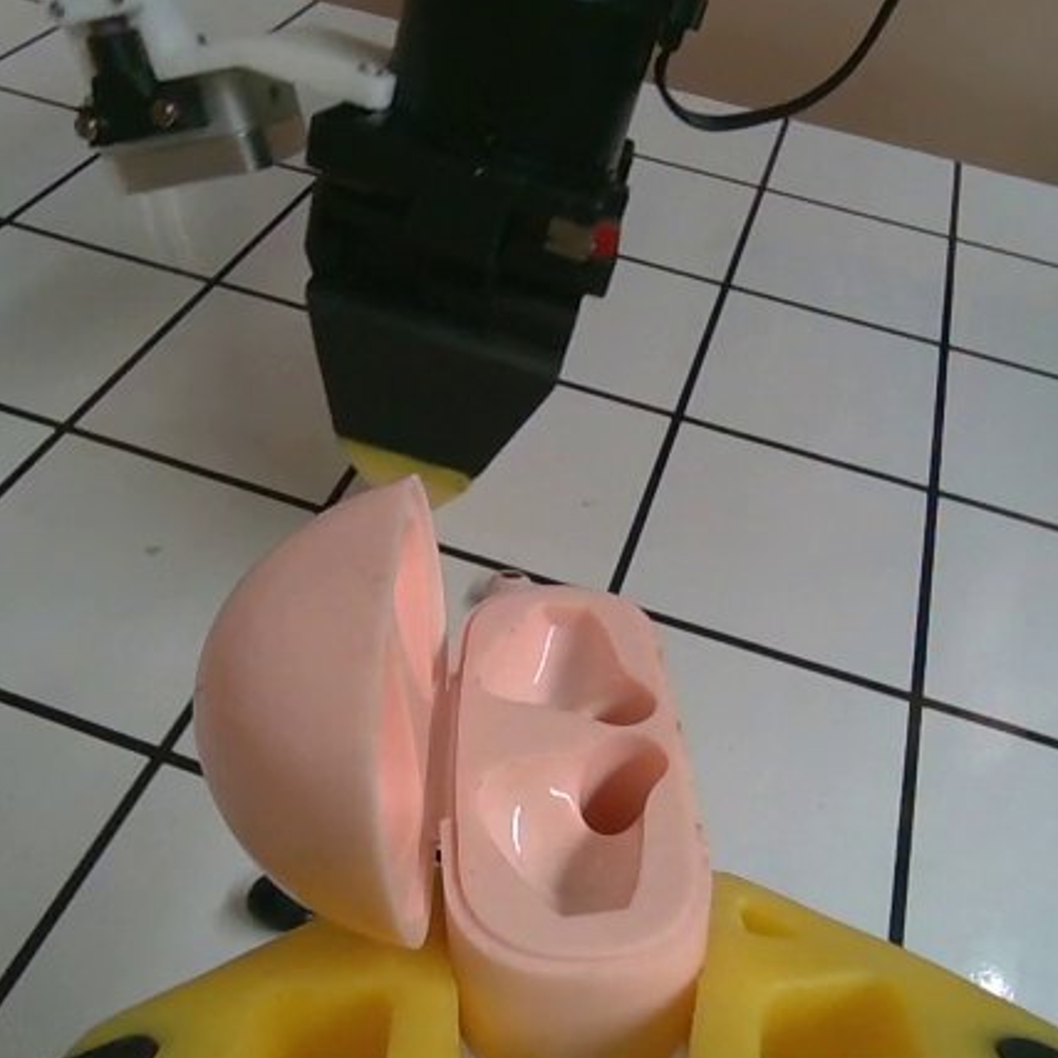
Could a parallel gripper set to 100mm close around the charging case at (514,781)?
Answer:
Yes
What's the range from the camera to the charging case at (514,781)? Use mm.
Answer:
Estimated at 81mm.
